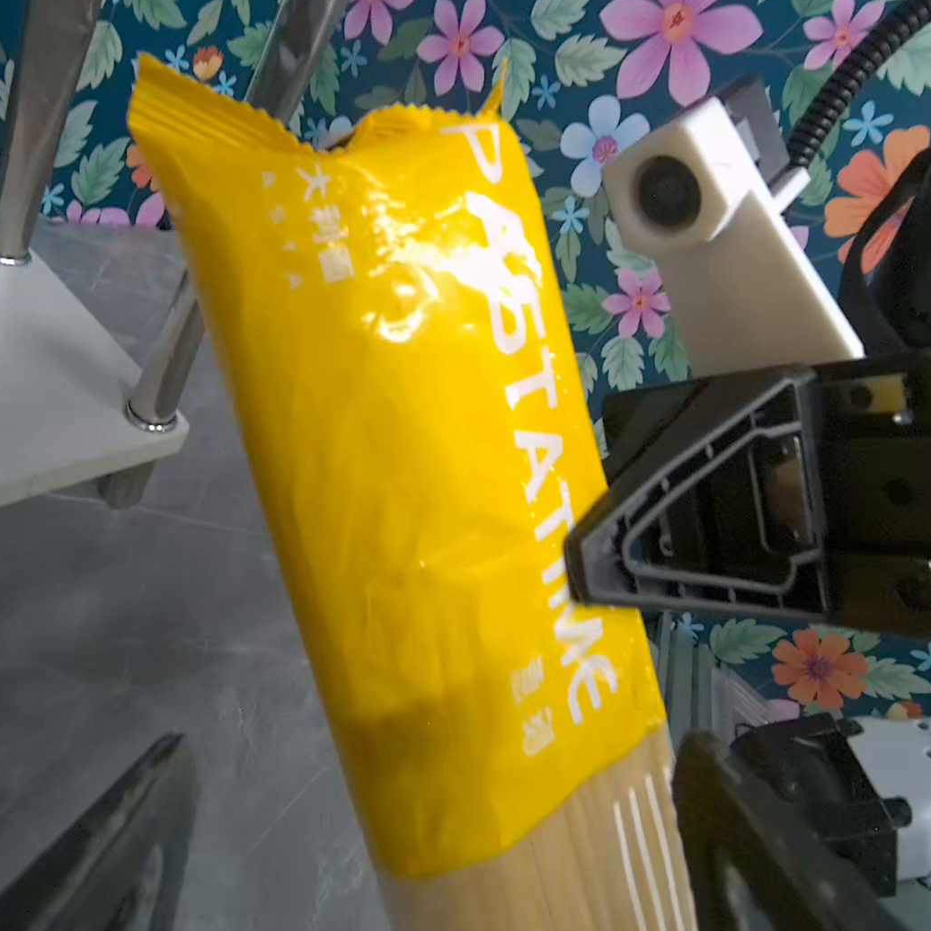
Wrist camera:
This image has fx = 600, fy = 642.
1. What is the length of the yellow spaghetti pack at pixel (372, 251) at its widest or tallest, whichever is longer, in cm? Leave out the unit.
14.0
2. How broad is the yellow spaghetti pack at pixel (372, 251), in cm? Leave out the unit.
7.7
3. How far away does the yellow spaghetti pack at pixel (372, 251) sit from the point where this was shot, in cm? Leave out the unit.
12.2
